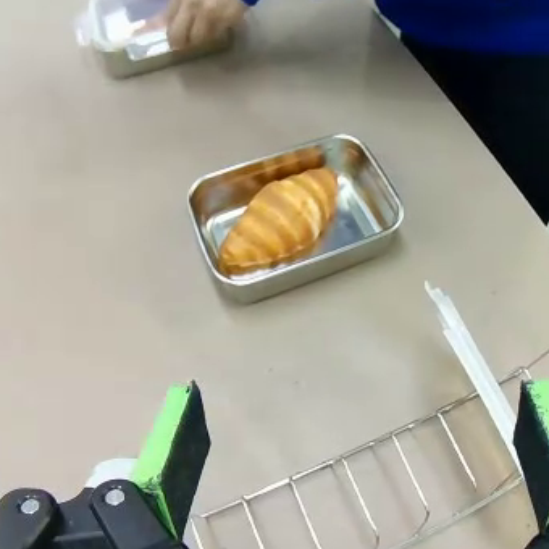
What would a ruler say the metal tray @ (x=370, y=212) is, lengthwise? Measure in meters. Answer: 0.192 m
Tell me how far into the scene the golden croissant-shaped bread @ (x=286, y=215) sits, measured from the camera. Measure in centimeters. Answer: 54.7 cm
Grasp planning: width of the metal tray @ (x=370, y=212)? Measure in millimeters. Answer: 128 mm
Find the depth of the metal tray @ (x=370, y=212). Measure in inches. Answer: 23.6 in
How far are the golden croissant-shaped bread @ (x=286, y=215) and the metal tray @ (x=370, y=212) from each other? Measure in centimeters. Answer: 9.7 cm
